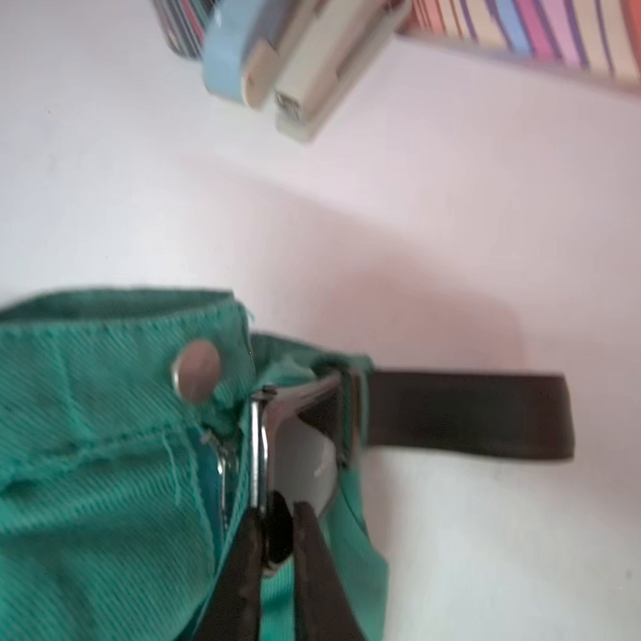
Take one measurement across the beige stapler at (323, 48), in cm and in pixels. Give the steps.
Physical size: about 5.2 cm
Edges: (304, 33), (358, 76)
Apparent size = sqrt((358 - 304)^2 + (76 - 33)^2) = 69 px
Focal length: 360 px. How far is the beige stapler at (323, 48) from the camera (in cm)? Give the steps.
Distance = focal length * physical size / apparent size = 360 * 5.2 / 69 = 27.1 cm
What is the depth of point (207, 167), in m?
0.28
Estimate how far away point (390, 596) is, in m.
0.19
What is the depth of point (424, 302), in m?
0.23
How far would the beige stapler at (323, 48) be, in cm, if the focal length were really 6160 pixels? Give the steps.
Distance = focal length * physical size / apparent size = 6160 * 5.2 / 69 = 464.2 cm
